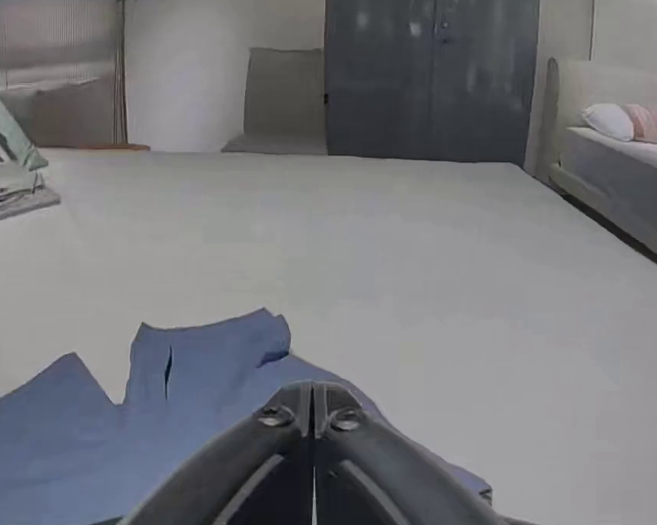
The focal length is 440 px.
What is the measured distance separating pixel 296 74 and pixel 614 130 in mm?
1894

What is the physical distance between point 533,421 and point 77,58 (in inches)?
103.34

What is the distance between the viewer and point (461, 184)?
1.07m

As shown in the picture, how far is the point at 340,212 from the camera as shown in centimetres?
85.7

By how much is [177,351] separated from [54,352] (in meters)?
0.14

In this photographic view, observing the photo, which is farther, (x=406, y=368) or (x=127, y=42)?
(x=127, y=42)

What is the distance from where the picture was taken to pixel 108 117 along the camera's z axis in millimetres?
2431

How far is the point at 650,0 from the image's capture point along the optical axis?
2.23m

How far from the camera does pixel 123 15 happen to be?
7.891 feet

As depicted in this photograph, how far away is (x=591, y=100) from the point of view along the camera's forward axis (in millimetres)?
2399

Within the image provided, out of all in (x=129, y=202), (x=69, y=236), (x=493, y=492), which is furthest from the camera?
(x=129, y=202)

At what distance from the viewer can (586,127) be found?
2.42 m

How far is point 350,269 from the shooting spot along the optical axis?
64.2 centimetres

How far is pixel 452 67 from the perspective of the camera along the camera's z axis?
2.59m

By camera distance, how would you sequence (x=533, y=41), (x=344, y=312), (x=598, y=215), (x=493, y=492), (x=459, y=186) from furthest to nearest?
(x=533, y=41), (x=598, y=215), (x=459, y=186), (x=344, y=312), (x=493, y=492)

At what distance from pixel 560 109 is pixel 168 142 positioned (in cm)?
265.4

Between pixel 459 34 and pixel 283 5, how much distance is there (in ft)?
3.82

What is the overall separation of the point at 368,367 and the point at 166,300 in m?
0.27

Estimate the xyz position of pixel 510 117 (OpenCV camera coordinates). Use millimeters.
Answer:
(1266, -971, 2726)

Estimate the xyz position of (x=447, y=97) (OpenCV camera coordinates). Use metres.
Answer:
(0.799, -1.081, 2.682)

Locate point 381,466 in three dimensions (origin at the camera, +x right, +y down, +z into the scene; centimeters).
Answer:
(1.0, 4.0, 8.0)

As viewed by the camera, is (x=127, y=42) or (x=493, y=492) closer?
(x=493, y=492)

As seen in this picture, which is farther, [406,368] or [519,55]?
[519,55]
